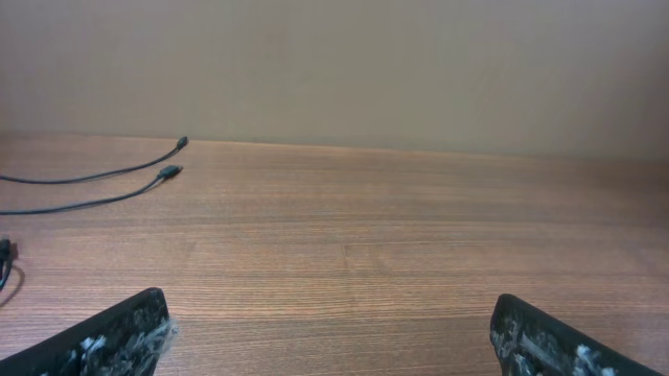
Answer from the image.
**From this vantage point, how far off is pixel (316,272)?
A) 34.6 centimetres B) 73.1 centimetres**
A

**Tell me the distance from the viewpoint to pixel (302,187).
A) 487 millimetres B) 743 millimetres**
A

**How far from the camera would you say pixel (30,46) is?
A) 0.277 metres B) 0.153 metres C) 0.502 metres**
C

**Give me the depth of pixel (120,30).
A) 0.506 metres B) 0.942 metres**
A

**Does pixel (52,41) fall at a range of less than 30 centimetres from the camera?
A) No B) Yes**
A

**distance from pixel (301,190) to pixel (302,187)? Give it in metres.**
0.010 metres

